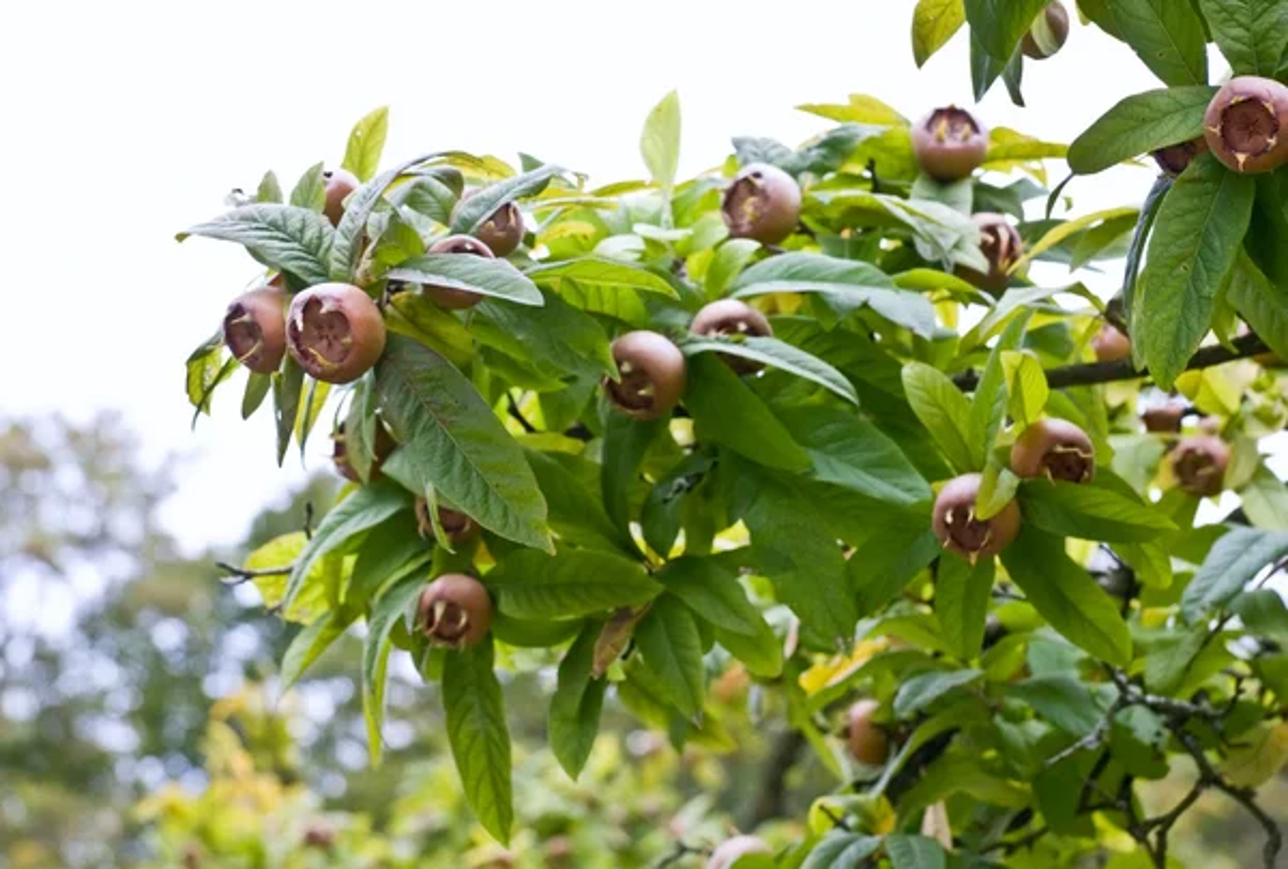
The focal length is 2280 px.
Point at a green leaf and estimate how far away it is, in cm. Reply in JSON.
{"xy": [1190, 262], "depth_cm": 87.6}
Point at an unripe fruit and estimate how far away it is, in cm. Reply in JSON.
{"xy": [335, 331], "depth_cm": 90.0}
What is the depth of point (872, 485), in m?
1.031
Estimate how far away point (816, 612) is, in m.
1.043
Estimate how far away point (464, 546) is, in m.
1.085
